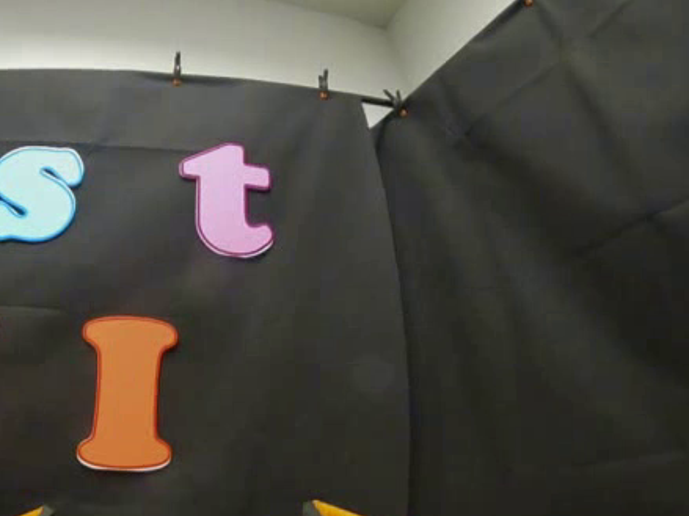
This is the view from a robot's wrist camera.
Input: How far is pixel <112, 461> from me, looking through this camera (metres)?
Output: 0.717 m.
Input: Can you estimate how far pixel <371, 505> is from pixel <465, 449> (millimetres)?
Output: 217 mm.
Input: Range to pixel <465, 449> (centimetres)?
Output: 88.5 cm.
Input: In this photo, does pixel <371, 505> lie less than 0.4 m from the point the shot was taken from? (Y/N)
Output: N.
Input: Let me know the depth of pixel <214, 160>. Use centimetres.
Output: 102.6 cm.
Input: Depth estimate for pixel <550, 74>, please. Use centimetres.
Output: 81.3 cm.
